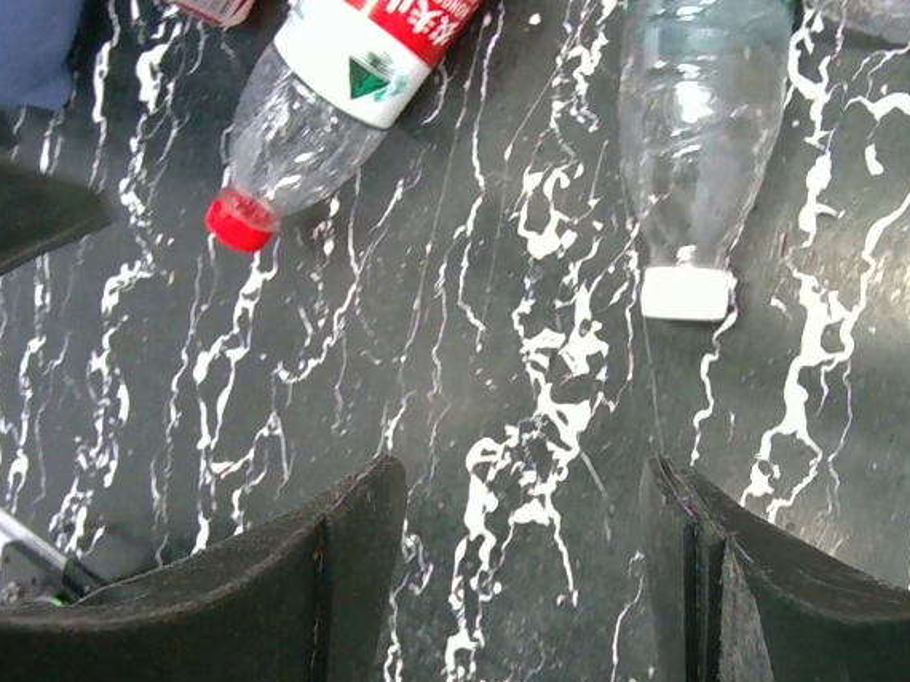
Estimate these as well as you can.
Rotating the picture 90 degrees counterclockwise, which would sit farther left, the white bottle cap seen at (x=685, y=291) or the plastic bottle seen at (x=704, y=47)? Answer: the plastic bottle
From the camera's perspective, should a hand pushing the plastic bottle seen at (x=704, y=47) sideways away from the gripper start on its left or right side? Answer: left
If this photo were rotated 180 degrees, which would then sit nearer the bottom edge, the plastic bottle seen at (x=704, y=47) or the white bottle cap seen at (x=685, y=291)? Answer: the plastic bottle
